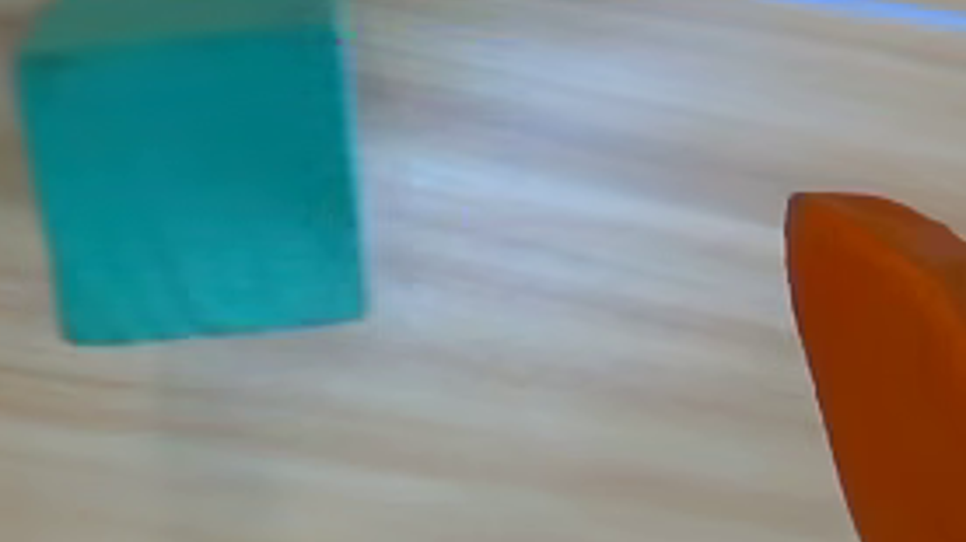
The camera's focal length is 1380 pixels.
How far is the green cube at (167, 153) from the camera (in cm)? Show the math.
Physical span ≈ 4.0 cm
Edges: (30, 168), (354, 134)
Span in the image = √((354 - 30)² + (168 - 134)²) = 326 px
Depth = focal length · physical span / span in the image = 1380 · 4.0 / 326 = 16.9 cm
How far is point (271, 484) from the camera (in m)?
0.235
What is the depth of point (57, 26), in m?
0.178
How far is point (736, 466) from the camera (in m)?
0.232
